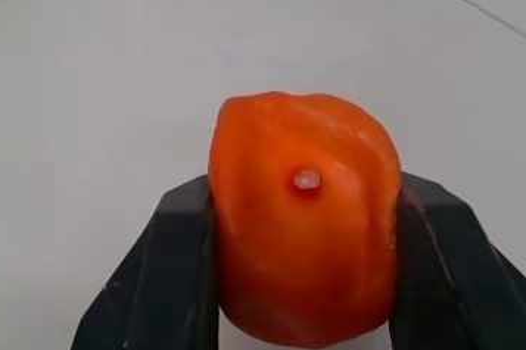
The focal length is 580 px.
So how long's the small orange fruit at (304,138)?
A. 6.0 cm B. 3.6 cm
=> B.
